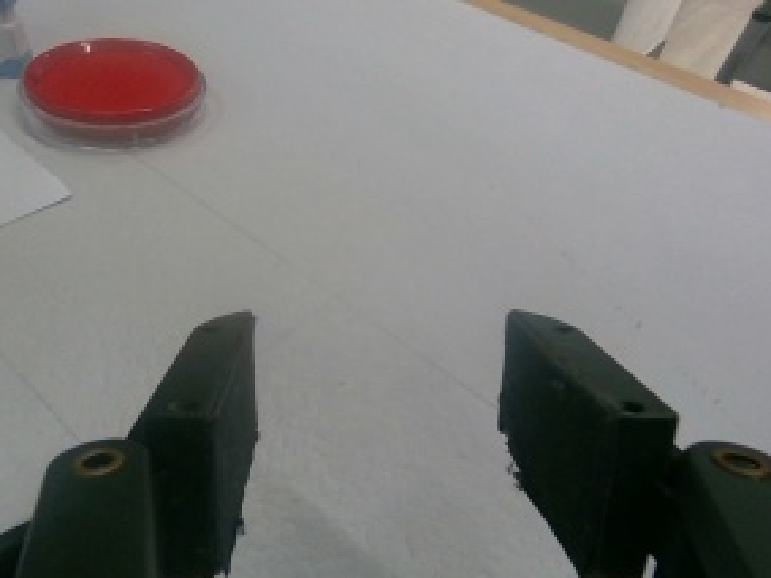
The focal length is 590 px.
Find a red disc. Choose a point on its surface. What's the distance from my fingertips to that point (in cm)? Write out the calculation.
Where the fingertips would meet: pixel (374, 359), depth ≈ 11.2 cm
Red disc: pixel (107, 80), depth ≈ 26.2 cm
Ahead = object depth - fingertip depth = 26.2 - 11.2 = 15.0 cm
Right of the fingertips ≈ -10.7 cm
Down from the fingertips ≈ -11.6 cm
Total distance = sqrt(ahead^2 + right^2 + down^2) = sqrt(15.0^2 + (-10.7)^2 + (-11.6)^2) = 21.8 cm
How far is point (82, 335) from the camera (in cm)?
17.8
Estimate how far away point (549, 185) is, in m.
0.265
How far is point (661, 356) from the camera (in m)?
0.199
